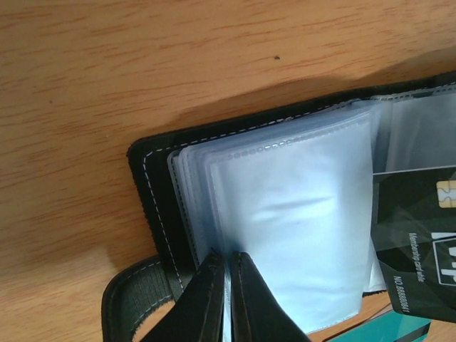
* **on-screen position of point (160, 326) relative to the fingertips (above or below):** below
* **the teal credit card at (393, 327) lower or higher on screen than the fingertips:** lower
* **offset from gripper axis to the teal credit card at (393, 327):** right: 10.3 cm, down: 9.2 cm
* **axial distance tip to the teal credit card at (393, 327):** 4.2 cm
